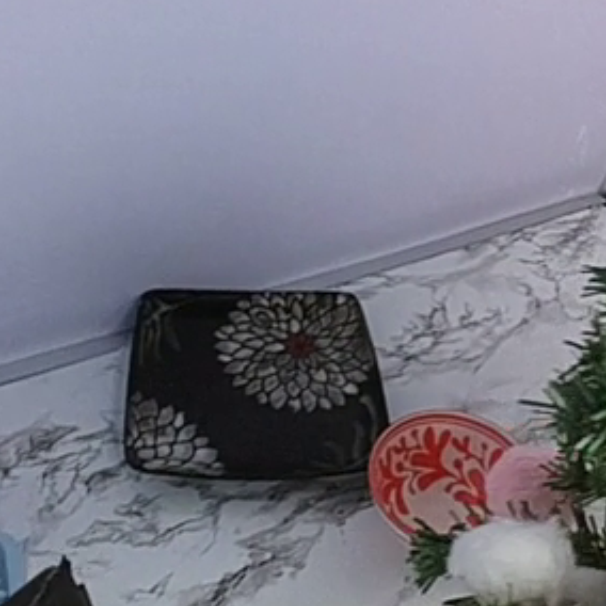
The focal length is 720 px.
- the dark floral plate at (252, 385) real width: 7.7in
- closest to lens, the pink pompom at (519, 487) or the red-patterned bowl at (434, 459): the pink pompom
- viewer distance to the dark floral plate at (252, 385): 21.8in
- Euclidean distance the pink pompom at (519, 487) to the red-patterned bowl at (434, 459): 4.3in
